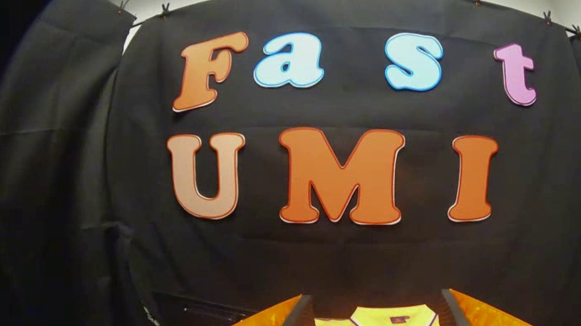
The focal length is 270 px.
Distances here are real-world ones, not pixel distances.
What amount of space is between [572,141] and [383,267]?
2.934 feet

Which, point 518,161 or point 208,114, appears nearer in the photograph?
point 518,161

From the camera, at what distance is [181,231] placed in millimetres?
944

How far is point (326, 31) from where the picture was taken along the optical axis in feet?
2.822

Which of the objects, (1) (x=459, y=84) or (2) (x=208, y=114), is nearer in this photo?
(1) (x=459, y=84)

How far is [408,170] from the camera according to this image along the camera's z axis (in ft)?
2.448

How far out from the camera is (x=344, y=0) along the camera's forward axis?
0.866 meters

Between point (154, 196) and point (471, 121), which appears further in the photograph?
point (154, 196)

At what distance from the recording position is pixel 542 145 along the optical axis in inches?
25.20

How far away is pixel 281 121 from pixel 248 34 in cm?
44.3

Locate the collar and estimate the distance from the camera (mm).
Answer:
(393, 321), 423 mm

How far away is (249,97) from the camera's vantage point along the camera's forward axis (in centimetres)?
88.8

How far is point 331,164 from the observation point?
0.796 meters

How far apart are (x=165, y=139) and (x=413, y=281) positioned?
103.9 centimetres

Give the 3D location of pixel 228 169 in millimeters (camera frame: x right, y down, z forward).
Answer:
(-202, 19, 880)

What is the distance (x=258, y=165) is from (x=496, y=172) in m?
0.755

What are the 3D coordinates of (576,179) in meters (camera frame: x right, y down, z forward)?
(1.009, 0.038, 0.585)

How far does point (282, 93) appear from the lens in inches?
33.93
